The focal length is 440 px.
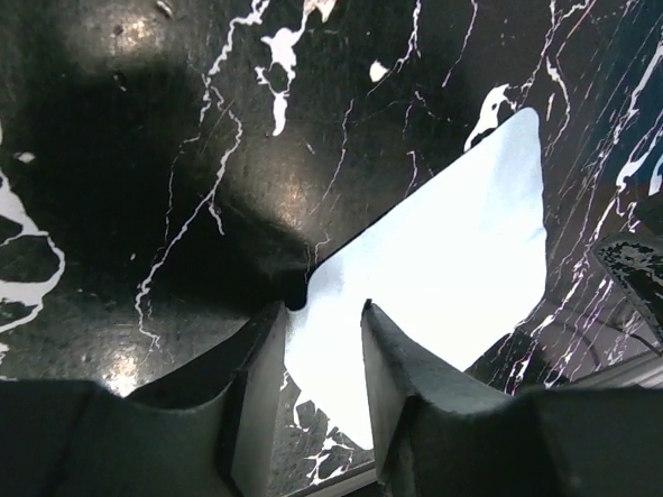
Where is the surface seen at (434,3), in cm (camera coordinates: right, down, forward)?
(3.0, -7.1, 12.8)

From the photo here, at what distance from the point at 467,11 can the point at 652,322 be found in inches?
4.71

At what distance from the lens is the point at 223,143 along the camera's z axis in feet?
0.372

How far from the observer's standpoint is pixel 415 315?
197 millimetres

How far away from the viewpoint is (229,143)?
0.375ft

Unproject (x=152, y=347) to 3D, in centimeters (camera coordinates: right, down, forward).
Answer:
(-5.4, 3.0, 13.1)

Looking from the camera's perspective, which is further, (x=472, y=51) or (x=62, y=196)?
(x=472, y=51)

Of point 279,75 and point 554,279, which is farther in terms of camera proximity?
point 554,279

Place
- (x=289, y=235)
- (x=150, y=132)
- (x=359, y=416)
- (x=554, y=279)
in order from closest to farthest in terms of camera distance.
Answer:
(x=150, y=132), (x=289, y=235), (x=359, y=416), (x=554, y=279)

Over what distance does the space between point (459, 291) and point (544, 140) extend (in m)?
0.075

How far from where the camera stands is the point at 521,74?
0.161 m

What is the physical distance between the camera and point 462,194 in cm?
17.5

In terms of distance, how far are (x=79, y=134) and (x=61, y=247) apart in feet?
0.092

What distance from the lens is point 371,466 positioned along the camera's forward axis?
247 millimetres

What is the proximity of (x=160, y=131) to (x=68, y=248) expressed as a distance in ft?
0.119

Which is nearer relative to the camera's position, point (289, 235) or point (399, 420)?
point (399, 420)

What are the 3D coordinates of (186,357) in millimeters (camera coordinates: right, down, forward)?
(-47, 35, 139)

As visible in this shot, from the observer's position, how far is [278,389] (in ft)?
0.492

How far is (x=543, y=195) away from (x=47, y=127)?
0.648 ft

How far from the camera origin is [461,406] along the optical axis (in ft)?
0.216

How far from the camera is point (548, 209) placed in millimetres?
215

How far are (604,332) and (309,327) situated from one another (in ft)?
0.995

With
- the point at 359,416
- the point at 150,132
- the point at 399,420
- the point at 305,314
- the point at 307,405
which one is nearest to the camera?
the point at 399,420
